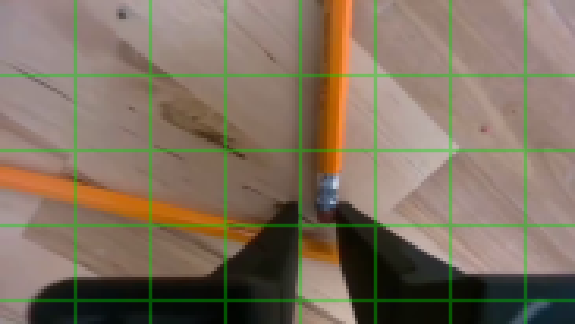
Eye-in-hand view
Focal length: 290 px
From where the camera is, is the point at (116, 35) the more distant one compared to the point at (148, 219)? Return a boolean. False
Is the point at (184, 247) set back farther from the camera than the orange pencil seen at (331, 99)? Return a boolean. True
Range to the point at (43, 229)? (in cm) About 10.7 centimetres.
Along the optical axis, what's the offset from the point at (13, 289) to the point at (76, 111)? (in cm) About -2.8 centimetres.
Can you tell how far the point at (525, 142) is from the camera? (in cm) About 9.9 centimetres.
